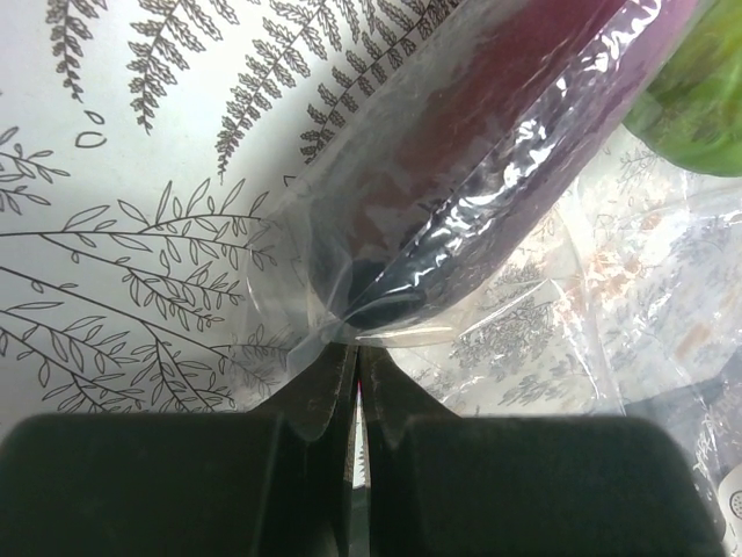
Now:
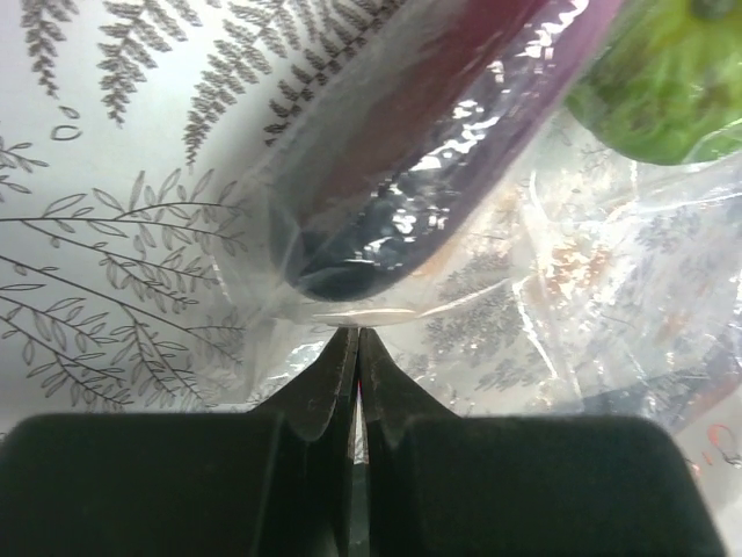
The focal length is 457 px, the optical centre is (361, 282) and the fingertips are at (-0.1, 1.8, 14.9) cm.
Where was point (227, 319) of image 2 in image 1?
[253, 337]
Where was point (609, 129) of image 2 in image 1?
[665, 138]
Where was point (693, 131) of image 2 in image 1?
out of view
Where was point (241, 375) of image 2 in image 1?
[265, 394]
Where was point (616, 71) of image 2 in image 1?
[679, 76]
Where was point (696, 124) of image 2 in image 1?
out of view
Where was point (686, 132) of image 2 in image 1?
out of view
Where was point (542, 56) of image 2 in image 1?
[611, 68]
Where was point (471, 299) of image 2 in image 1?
[500, 313]
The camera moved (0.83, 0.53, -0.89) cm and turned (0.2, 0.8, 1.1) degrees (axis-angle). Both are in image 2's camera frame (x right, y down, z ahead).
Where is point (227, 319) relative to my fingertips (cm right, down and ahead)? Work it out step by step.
In image 1: (253, 337)
Lens distortion: small
Without the rotation = (253, 337) rotated by (-0.2, -0.8, -1.1) degrees = (247, 341)
Disparity in y = 341 - 319 = 22 px
Pixels from centre = 341 - 282 = 59 px
Depth = (focal length * move down - pixels from centre * move ahead) / disparity = (457 * 0.53 - 59 * (-0.89)) / 22 = (242.21 - (-52.51)) / 22 = 294.72 / 22 = 13.4 cm
Right of the camera = (x - centre x) * depth / focal length = (227 - 361) * 13.4 / 457 = -3.9 cm
Down from the camera = (y - centre y) * depth / focal length = (319 - 282) * 13.4 / 457 = 1.1 cm
Offset = (right, down, depth) - fingertips = (-3.9, 1.1, 13.4) - (-0.1, 1.8, 14.9) = (-3.8, -0.7, -1.5) cm
Between the fingers? maybe
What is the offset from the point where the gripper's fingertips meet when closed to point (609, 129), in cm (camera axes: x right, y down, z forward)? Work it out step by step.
In image 1: (665, 138)
Lens distortion: small
Without the rotation = (665, 138) rotated by (-0.2, -0.8, -1.1) degrees = (653, 135)
Disparity in x = 653 - 609 = 44 px
Pixels from centre = 653 - 361 = 292 px
Depth = (focal length * move right - pixels from centre * move ahead) / disparity = (457 * 0.83 - 292 * (-0.89)) / 44 = (379.31 - (-259.88)) / 44 = 639.19 / 44 = 14.5 cm
Right of the camera = (x - centre x) * depth / focal length = (609 - 361) * 14.5 / 457 = 7.9 cm
Down from the camera = (y - centre y) * depth / focal length = (129 - 282) * 14.5 / 457 = -4.9 cm
Offset = (right, down, depth) - fingertips = (7.9, -4.9, 14.5) - (-0.1, 1.8, 14.9) = (8.0, -6.7, -0.4) cm
Between the fingers? no
